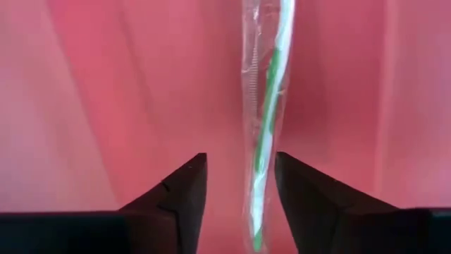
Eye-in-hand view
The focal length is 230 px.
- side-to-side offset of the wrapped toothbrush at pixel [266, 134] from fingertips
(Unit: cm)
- Right 1.2 centimetres.
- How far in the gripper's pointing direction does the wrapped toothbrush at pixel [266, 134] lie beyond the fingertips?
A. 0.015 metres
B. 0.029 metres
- A
